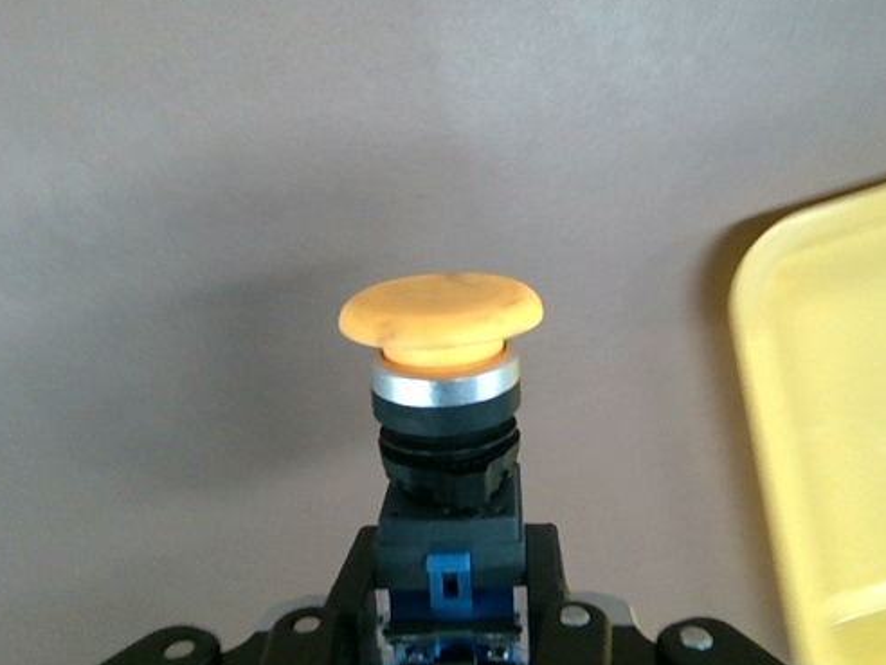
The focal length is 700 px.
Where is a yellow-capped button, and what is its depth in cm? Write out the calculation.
Pixel: (429, 321)
Opposite edges: (339, 326), (540, 317)
Apparent size = √((540 − 339)² + (326 − 317)²) = 201 px
Actual size ≈ 3.8 cm
Depth = focal length × actual size / apparent size = 700 × 3.8 / 201 = 13.2 cm
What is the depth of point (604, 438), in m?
0.343
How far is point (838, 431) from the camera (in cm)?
35.3
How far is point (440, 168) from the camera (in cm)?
30.4
